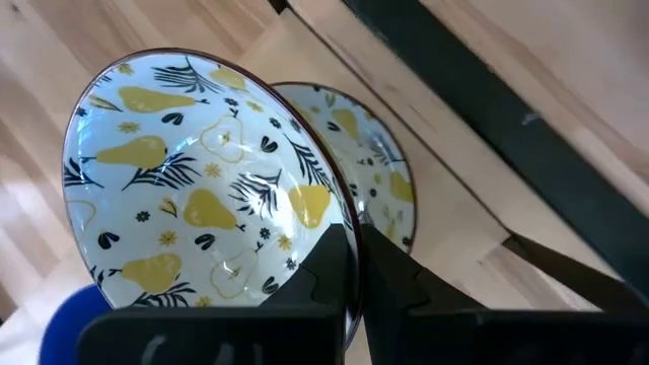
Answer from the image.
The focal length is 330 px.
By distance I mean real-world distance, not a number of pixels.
**Distance between pixel [412, 249] and pixel [75, 214] please
Round it.**
~18 cm

**Which is at a greater distance from the camera, pixel [614, 55] or pixel [23, 65]?**
Pixel [23, 65] lies farther out.

**Point to a yellow pear-patterned mini bowl. It may not be in the frame, in which case answer "null".**
[202, 193]

